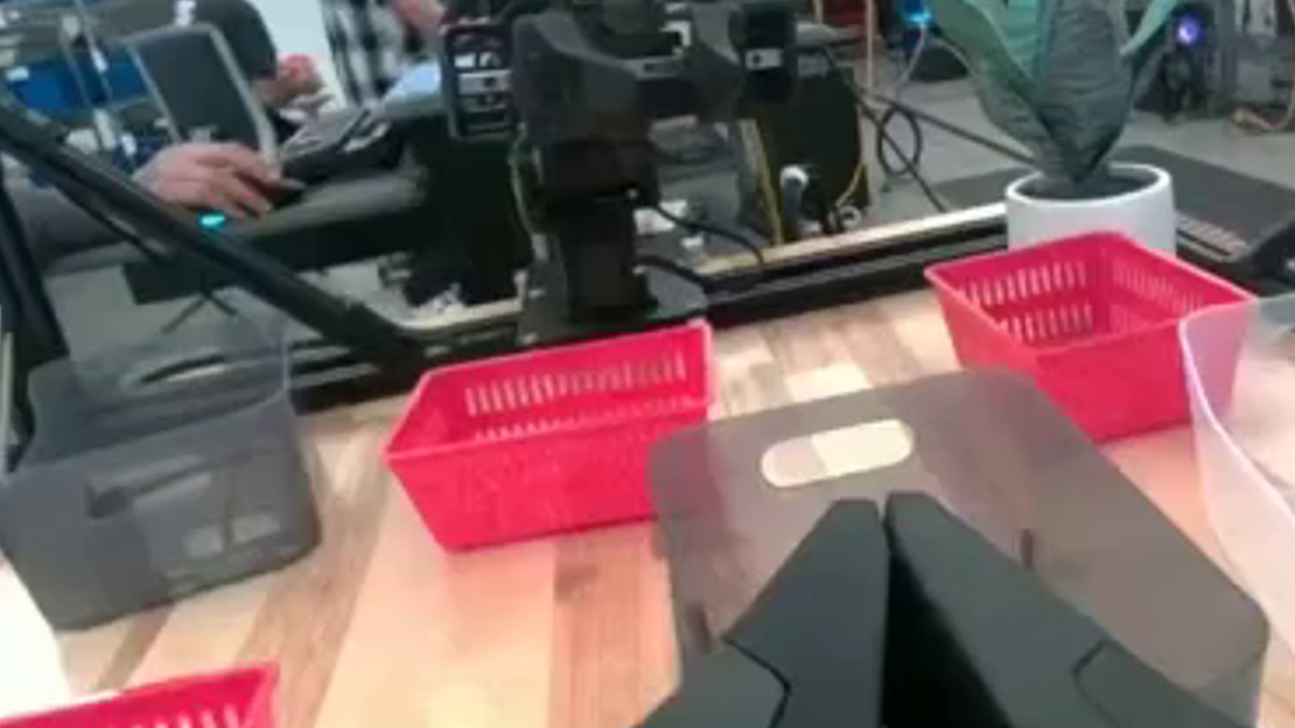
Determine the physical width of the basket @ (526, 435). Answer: The basket @ (526, 435): about 14.0 cm.
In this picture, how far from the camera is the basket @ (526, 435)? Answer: About 50.0 cm.
